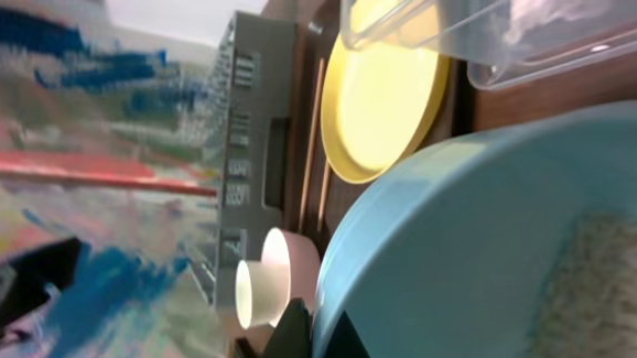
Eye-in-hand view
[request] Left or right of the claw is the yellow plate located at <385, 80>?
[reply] right
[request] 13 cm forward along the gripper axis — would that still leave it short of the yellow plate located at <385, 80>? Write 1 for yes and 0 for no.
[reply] 1
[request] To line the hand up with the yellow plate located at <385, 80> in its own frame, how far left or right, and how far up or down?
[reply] right: 6.9 cm; up: 3.2 cm
